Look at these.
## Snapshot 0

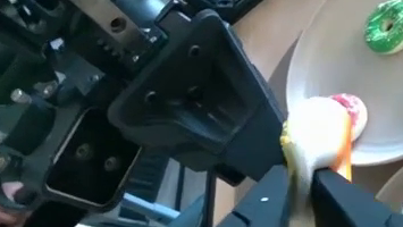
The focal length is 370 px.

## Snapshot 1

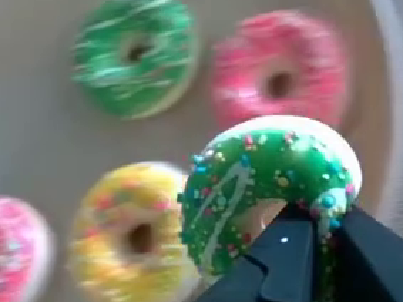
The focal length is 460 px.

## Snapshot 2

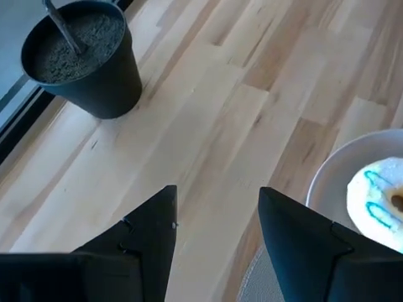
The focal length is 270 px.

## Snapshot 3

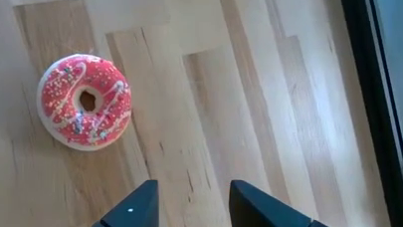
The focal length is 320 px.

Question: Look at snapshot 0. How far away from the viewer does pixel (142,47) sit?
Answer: 15.5 cm

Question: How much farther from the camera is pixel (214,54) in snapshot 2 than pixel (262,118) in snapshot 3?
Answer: 12.0 cm

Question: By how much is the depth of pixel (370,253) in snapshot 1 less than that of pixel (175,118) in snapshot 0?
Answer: 8.6 cm

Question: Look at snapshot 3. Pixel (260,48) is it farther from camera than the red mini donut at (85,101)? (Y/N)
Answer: Y

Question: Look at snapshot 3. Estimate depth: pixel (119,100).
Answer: 16.8 cm

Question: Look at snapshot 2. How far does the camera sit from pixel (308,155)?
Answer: 29.0 cm

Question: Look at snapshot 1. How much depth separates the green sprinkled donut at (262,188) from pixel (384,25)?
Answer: 5.7 cm

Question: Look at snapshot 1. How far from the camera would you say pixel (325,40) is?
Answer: 14.4 cm

